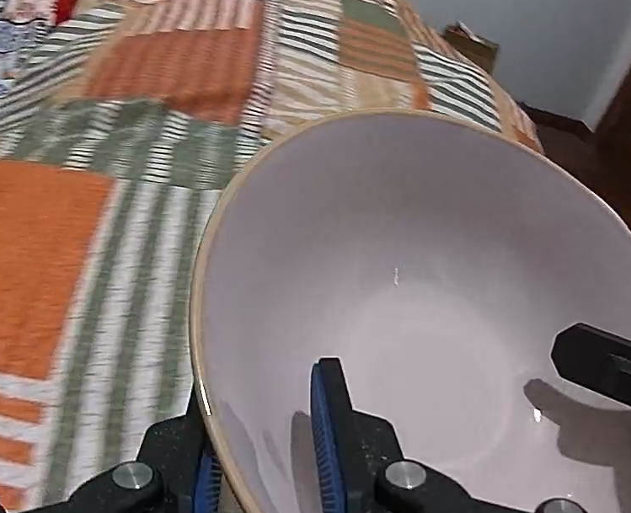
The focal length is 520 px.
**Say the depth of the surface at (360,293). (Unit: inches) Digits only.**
6.3

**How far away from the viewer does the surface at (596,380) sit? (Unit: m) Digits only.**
0.142

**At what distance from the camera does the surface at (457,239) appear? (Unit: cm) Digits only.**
17.6

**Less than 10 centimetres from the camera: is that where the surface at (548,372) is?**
No

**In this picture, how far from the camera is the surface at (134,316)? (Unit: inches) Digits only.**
11.0

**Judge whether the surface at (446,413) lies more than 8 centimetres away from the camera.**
Yes

